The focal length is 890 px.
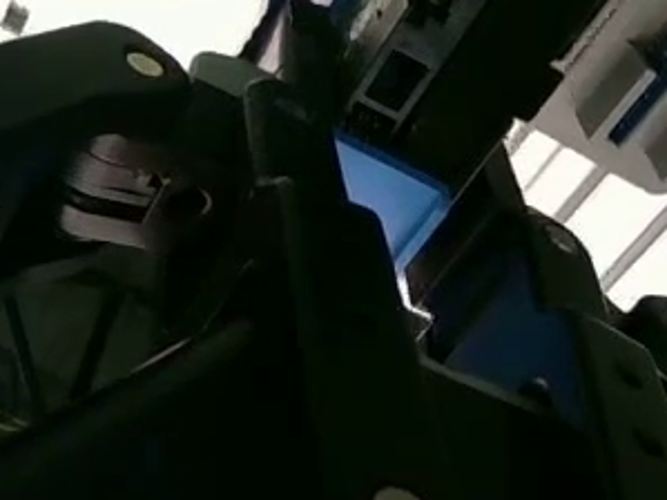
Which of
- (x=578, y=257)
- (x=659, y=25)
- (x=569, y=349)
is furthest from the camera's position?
(x=659, y=25)

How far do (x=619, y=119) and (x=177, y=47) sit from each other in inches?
6.81

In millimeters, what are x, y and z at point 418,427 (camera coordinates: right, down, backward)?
(7, 14, -75)

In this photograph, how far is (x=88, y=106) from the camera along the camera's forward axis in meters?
0.095

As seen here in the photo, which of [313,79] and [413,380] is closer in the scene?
[413,380]

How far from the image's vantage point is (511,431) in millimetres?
90

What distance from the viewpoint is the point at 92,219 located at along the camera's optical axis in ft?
0.341

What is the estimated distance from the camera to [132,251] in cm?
10.8

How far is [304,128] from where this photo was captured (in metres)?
0.112

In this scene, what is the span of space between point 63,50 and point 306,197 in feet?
0.111

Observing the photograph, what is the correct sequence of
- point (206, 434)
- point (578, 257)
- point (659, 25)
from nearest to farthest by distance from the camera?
point (206, 434), point (578, 257), point (659, 25)

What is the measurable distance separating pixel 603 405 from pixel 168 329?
0.048 metres

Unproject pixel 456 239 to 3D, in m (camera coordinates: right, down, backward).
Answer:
(0.018, -0.002, -0.135)

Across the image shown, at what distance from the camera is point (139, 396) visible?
75 millimetres

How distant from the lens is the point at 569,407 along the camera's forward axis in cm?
9.5

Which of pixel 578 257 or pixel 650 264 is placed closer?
pixel 578 257

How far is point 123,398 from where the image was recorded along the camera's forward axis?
0.074 metres

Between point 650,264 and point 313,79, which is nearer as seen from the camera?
point 313,79

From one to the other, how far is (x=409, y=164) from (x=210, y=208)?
0.030 meters

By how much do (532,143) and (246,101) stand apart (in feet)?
0.891

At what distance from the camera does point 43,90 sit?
0.093 m

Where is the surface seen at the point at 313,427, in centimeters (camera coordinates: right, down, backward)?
(-0.2, 1.3, -7.0)
